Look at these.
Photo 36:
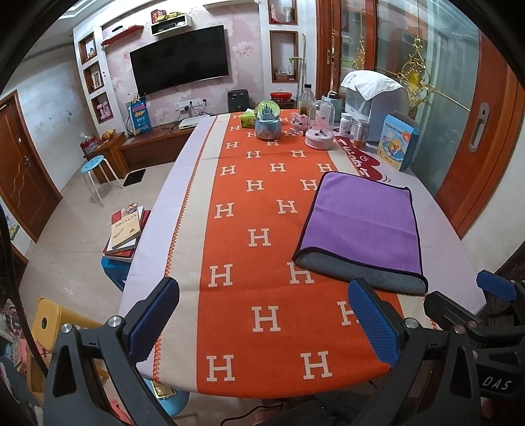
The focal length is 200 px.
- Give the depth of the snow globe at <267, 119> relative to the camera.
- 69.6 centimetres.
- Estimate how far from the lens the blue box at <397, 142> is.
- About 55.2 centimetres.
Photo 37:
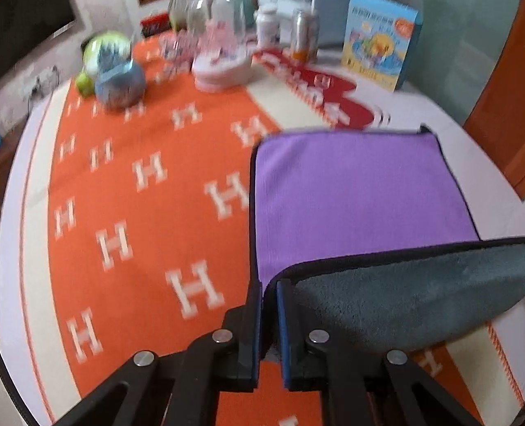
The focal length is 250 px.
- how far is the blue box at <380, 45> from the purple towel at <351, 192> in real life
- The distance is about 31.0 centimetres.
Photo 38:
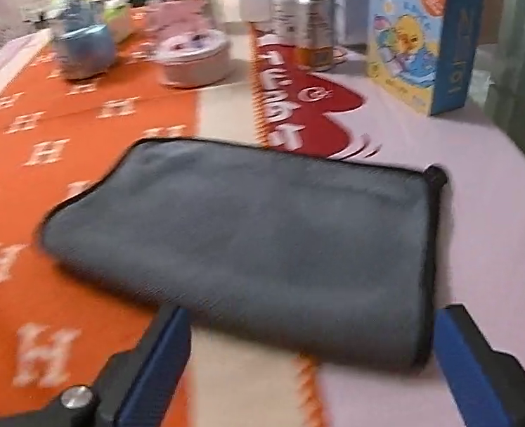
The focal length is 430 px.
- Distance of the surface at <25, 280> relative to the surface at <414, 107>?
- 44.5 centimetres
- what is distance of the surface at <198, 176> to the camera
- About 38.6 centimetres from the camera.
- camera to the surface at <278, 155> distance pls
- Maybe 40.4 centimetres.
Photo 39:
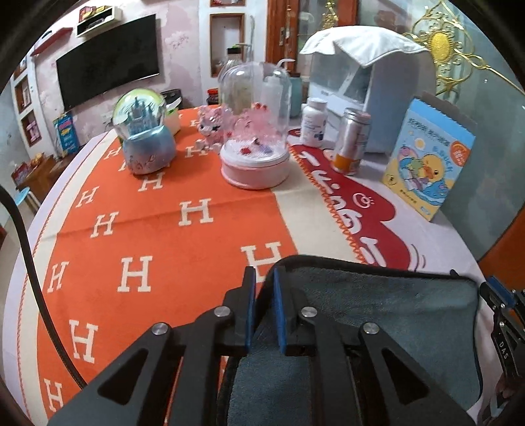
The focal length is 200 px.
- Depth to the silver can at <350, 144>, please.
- The depth is 29.7 centimetres.
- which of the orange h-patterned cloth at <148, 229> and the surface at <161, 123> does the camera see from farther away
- It would be the surface at <161, 123>.
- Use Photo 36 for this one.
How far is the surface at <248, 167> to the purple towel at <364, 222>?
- They're about 37.8 centimetres apart.
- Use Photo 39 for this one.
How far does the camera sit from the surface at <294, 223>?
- The camera is 25.0 centimetres from the surface at <294, 223>.
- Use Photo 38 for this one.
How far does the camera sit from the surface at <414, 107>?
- Depth: 47.0 centimetres.
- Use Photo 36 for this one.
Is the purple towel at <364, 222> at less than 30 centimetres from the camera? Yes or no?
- no
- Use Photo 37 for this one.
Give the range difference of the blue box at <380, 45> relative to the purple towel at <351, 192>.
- It's 6.6 centimetres farther away.
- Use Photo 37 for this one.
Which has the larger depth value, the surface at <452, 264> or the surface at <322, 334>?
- Farther: the surface at <452, 264>
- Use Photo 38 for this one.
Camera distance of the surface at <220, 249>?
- Looks like 31.0 centimetres.
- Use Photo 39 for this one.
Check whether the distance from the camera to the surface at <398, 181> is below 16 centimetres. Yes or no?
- no
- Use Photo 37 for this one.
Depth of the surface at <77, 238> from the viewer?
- 26.7 centimetres.
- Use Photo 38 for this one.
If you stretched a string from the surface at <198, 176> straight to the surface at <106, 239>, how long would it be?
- About 10.9 centimetres apart.
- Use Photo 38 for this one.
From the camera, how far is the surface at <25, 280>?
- Maybe 32.1 centimetres.
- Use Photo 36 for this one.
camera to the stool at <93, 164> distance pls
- I'd say 150.5 centimetres.
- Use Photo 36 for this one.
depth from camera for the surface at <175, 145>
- Depth: 199.7 centimetres.
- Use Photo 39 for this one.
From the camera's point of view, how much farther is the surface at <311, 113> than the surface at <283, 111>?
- 10.0 centimetres, approximately.
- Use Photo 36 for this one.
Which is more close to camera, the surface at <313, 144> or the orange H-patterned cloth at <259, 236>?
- The orange H-patterned cloth at <259, 236> is nearer.
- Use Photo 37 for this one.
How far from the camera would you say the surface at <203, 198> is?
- Close to 28.6 centimetres.
